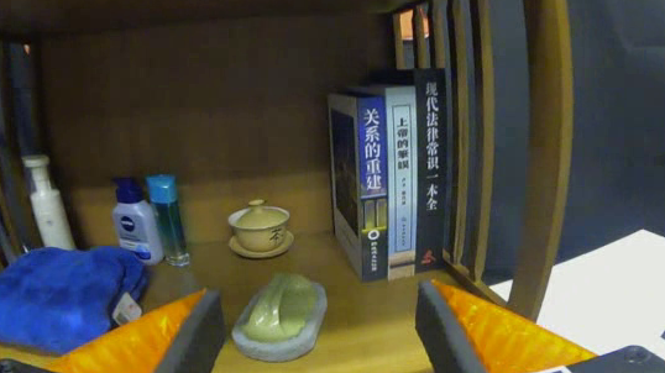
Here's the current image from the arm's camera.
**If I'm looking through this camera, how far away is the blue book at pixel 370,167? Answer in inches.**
17 in

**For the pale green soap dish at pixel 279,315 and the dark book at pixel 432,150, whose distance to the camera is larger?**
the dark book

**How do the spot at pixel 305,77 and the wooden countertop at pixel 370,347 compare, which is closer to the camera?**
the wooden countertop at pixel 370,347

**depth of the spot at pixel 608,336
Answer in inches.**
18 in

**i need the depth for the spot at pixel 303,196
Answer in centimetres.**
62 cm

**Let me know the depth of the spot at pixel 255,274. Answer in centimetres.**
51 cm

